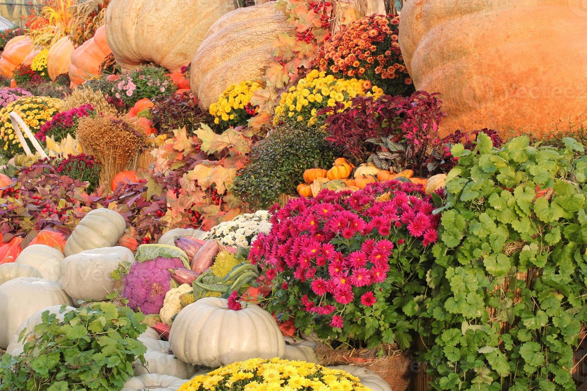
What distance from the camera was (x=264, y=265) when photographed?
9.18 ft

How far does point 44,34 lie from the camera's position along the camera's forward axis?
16703 millimetres

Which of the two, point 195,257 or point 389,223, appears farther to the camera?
point 195,257

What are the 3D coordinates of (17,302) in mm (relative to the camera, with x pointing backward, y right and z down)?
(-3262, -1598, 621)

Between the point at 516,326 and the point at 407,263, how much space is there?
1.64ft

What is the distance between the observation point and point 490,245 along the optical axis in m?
2.19

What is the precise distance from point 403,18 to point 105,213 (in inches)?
110

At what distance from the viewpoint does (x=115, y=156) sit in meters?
6.84

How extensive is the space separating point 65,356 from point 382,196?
155 centimetres

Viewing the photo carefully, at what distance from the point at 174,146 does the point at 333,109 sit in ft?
8.26

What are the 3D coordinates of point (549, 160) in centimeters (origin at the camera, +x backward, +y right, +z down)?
(-220, 100, -13)

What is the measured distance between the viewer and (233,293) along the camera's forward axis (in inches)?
108

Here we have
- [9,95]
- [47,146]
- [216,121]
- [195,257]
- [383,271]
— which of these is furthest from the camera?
[9,95]

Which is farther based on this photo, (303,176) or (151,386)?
(303,176)

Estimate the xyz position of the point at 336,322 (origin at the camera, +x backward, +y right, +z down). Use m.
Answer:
(-2.27, 0.17, 0.51)

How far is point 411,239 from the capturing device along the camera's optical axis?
2.41 m

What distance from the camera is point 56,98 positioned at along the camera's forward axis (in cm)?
1069

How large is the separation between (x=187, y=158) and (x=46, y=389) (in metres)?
3.90

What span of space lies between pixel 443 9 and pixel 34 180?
4578mm

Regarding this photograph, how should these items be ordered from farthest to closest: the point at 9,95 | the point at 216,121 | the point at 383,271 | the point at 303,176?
the point at 9,95 → the point at 216,121 → the point at 303,176 → the point at 383,271

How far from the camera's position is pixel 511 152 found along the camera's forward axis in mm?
2266

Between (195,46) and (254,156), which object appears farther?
(195,46)

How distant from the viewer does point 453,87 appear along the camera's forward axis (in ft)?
13.0
